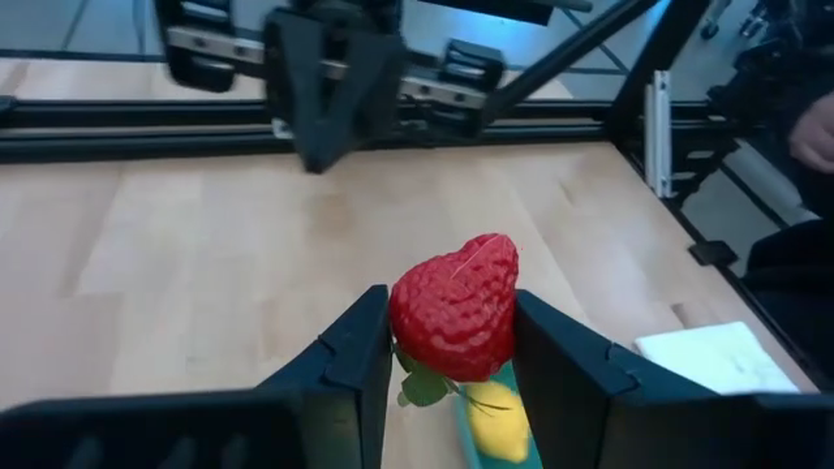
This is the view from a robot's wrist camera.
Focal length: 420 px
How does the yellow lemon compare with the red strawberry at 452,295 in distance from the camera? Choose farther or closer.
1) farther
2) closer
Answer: 1
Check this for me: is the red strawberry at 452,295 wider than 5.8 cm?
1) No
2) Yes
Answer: 1
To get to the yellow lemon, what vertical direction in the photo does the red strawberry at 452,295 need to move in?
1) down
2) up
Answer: 1
